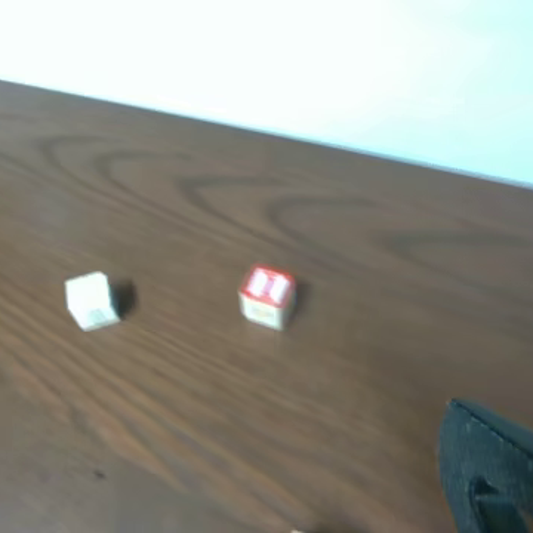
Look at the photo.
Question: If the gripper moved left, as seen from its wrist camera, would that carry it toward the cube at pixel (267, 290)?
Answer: no

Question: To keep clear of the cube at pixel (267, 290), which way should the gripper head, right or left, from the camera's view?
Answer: left

